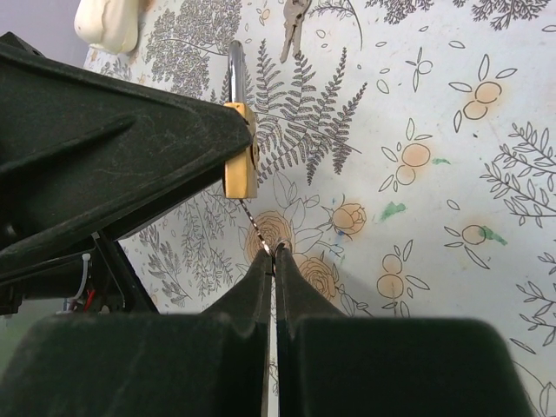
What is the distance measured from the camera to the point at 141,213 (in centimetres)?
14.5

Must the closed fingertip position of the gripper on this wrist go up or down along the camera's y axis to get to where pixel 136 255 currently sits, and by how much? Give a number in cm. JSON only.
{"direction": "down", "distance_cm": 2.1}

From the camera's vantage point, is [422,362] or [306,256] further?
[306,256]

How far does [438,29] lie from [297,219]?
115mm

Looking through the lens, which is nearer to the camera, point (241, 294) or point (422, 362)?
point (422, 362)

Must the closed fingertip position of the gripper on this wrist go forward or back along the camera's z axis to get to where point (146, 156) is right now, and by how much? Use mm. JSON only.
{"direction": "back", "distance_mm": 47}

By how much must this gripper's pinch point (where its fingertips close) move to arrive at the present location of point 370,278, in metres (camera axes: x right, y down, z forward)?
(0.045, 0.012, 0.013)

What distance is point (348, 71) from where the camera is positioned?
0.185 meters

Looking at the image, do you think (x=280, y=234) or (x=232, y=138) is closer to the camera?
(x=232, y=138)

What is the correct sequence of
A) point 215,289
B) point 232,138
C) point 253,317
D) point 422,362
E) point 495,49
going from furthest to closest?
point 215,289
point 495,49
point 232,138
point 253,317
point 422,362

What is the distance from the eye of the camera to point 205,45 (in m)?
0.284

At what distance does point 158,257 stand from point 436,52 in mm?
248

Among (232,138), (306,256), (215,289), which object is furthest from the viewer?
(215,289)

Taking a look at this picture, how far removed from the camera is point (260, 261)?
12.7cm

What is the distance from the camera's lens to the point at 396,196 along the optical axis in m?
0.159

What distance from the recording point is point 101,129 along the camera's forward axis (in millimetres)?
100

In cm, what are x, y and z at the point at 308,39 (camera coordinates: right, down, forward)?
(1.9, -10.5, 20.7)

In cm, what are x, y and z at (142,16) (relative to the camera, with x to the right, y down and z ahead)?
(-15.0, -21.8, 37.4)

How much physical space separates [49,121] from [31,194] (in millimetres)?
22

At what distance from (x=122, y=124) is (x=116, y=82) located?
13mm

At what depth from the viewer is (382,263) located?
0.159m

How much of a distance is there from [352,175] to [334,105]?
1.68 inches

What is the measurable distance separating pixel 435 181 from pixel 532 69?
0.175 ft

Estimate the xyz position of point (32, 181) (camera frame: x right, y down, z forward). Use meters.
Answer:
(-0.072, -0.009, 0.099)

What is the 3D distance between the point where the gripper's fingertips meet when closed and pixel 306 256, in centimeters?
4.3

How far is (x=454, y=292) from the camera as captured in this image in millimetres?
137

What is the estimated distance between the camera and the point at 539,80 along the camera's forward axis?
0.417 ft
